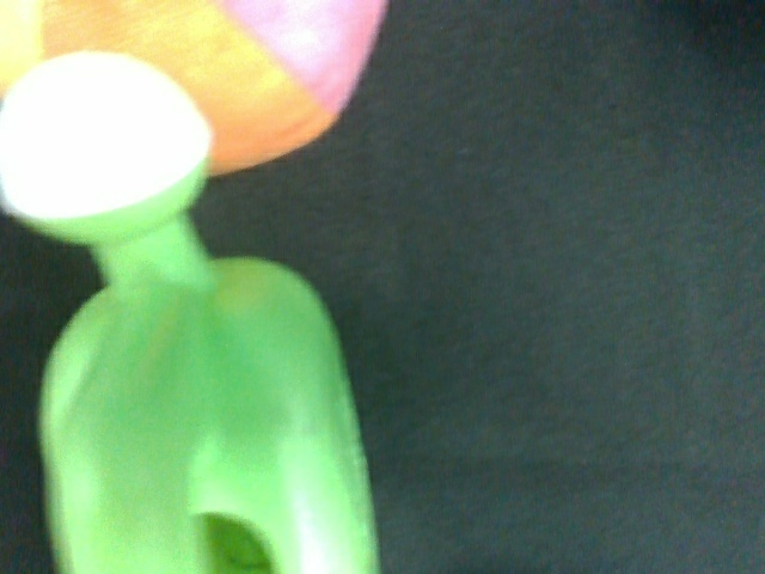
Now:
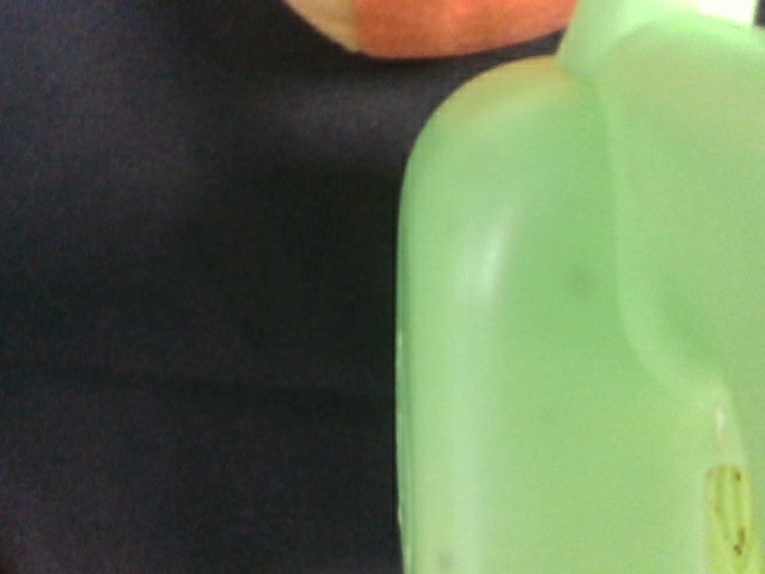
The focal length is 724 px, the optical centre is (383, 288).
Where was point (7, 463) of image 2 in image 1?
out of view
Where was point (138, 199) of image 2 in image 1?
out of view
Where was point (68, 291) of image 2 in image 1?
out of view
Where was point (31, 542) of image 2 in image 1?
out of view
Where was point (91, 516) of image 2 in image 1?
out of view
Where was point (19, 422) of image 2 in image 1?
out of view
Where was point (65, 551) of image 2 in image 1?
out of view
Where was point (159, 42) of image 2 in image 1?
out of view
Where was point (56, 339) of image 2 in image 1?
out of view
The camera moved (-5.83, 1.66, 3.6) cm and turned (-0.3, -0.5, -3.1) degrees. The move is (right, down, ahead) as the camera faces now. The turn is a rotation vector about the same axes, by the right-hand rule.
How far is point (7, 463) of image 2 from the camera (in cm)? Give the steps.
Same point in image 1: out of view, so can't triangulate
Estimated depth ≈ 19.0 cm
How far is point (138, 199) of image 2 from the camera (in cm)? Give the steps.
Same point in image 1: out of view, so can't triangulate
Estimated depth ≈ 18.9 cm
